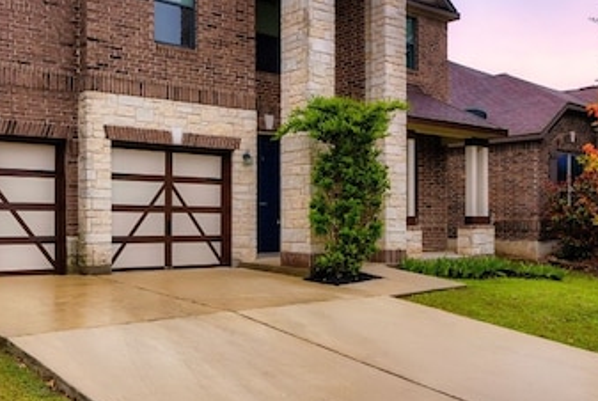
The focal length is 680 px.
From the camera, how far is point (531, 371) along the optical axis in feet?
21.7

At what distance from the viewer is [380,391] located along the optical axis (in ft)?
18.7

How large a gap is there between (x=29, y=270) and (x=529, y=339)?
749cm

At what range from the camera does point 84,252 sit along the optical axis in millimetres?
10993

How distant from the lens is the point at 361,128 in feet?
35.6

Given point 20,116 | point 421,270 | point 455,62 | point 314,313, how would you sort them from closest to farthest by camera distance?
point 314,313 → point 20,116 → point 421,270 → point 455,62

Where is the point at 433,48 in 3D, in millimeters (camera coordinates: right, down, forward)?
(3484, -3967, 17793)

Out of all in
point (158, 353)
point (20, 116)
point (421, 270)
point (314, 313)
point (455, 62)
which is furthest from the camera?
point (455, 62)

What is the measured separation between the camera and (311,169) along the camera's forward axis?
11.6 meters

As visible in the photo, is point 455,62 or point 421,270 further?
point 455,62

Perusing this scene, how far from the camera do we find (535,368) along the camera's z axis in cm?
675

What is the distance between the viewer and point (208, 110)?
486 inches

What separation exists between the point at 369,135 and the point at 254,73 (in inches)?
128

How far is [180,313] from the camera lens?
7.75 m

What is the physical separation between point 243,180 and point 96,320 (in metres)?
6.11

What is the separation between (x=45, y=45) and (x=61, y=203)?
2619 mm

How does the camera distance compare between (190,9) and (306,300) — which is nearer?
(306,300)

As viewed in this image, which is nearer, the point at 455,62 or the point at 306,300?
the point at 306,300

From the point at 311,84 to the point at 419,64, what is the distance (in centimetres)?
654

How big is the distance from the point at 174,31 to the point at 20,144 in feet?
11.2

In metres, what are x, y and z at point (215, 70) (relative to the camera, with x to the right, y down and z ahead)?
(-1.56, -2.43, 12.44)

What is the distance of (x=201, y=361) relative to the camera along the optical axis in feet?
19.9

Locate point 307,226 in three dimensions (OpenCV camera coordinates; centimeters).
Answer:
(13, 41, 1162)
